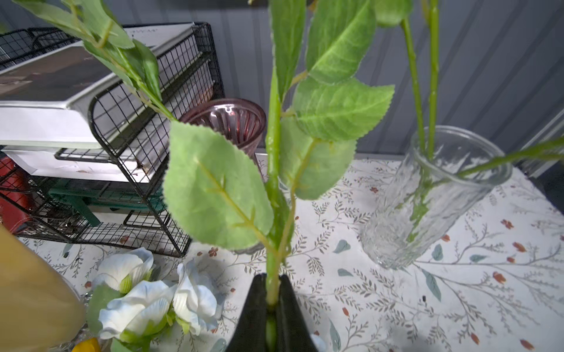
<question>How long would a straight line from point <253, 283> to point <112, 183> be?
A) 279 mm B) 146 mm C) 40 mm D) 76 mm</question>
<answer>A</answer>
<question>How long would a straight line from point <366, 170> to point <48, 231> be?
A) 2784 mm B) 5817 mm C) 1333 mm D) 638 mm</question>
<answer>D</answer>
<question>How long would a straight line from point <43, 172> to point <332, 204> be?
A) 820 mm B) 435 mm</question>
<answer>B</answer>
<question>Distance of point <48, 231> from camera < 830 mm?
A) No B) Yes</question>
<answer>B</answer>
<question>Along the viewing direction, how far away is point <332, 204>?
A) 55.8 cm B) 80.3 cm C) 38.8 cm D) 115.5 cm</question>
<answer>C</answer>
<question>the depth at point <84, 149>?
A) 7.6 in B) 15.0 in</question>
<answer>A</answer>
